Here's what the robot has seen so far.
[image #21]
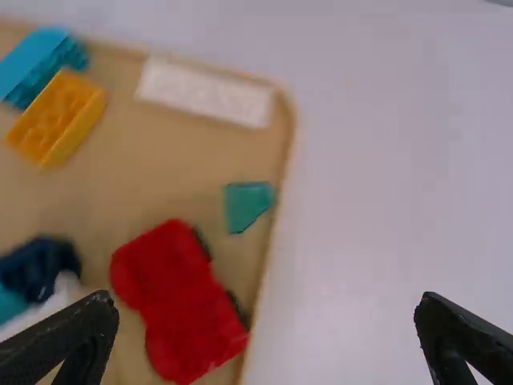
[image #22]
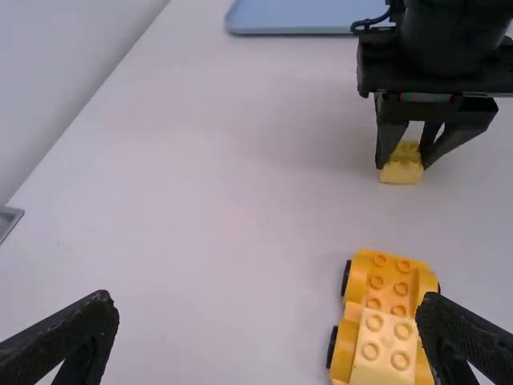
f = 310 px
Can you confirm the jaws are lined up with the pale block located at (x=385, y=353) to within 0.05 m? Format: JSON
{"value": false}
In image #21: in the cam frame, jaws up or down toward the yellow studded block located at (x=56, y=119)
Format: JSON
{"value": "up"}
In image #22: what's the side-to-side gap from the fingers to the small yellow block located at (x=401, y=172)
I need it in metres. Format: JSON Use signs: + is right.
{"right_m": 0.116}
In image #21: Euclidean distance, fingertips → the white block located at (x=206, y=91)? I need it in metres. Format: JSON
{"value_m": 0.176}
